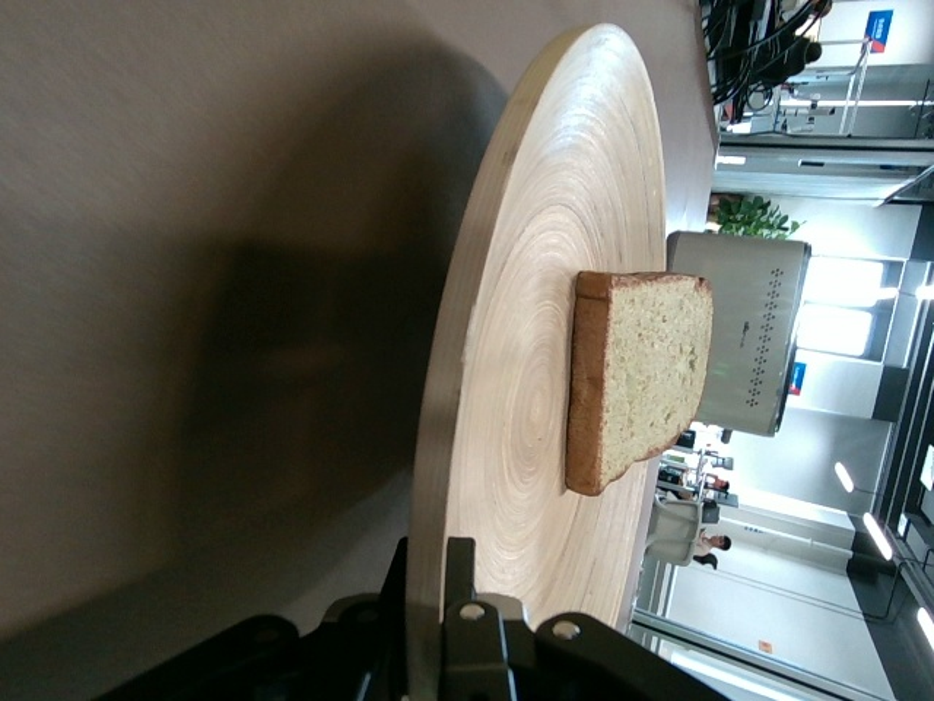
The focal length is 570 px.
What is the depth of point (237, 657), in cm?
10.4
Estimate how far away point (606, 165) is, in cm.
24.6
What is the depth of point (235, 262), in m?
0.133
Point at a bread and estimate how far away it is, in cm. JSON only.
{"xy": [639, 342], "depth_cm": 28.8}
